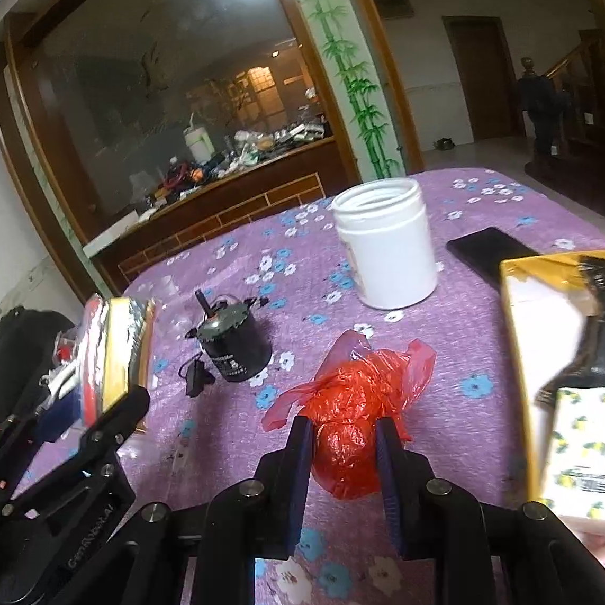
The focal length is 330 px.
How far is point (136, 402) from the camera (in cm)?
14.7
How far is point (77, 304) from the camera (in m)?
1.33
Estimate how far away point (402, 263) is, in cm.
27.6
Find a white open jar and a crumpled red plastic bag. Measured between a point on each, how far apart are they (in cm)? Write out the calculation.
White open jar: at (388, 248), depth ≈ 26.7 cm
Crumpled red plastic bag: at (351, 402), depth ≈ 12.3 cm
Offset across the image ≈ 10.8 cm
Depth offset = 26.7 - 12.3 = 14.4 cm
Total distance = √(offset across the image² + depth offset²) = √(10.8² + 14.4²) = 18.0 cm
